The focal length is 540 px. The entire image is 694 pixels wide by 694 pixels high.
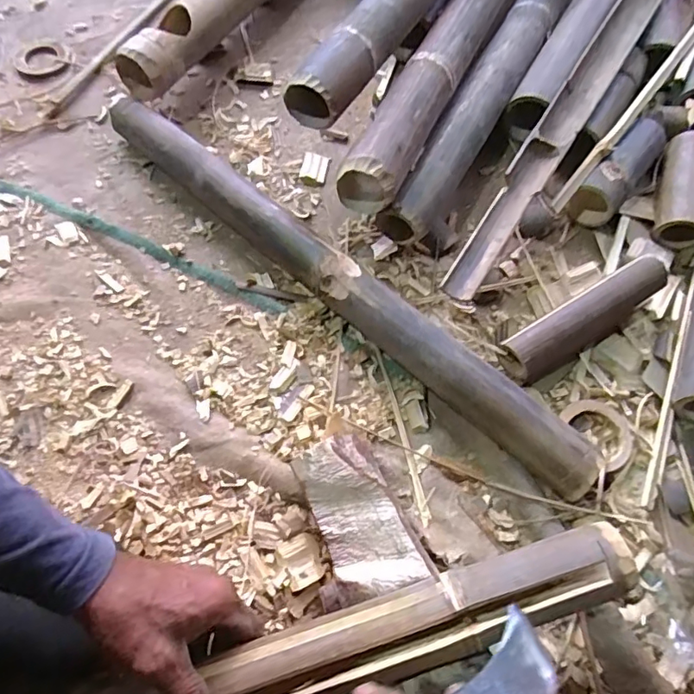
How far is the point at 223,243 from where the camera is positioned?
2.036 ft

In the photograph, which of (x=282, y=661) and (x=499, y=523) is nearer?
(x=282, y=661)

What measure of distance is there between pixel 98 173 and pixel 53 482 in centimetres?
37.0

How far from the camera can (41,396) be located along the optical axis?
0.530 metres

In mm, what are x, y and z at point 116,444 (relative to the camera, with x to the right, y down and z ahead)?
(-221, 93, 519)

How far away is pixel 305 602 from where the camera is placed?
46.6 centimetres

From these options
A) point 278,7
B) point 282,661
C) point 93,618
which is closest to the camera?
point 93,618

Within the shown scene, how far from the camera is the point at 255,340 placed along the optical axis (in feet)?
1.873

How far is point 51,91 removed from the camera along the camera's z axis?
0.692 meters

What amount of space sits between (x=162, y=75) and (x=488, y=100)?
385 mm

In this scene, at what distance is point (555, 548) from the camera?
0.406m

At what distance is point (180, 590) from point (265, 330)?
10.96 inches

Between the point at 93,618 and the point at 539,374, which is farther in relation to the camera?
the point at 539,374

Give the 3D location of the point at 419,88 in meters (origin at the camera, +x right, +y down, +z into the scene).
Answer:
(0.076, -0.274, 0.571)

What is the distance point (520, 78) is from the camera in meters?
0.672

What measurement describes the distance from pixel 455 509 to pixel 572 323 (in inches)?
8.67

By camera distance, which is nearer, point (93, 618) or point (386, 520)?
point (93, 618)

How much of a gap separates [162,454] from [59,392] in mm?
123

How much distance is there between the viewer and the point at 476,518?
50.3cm

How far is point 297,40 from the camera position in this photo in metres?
0.750

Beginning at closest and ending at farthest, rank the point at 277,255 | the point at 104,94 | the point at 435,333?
the point at 435,333, the point at 277,255, the point at 104,94

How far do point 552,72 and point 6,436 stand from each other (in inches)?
28.49

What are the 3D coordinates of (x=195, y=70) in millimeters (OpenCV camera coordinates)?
(-202, -369, 719)
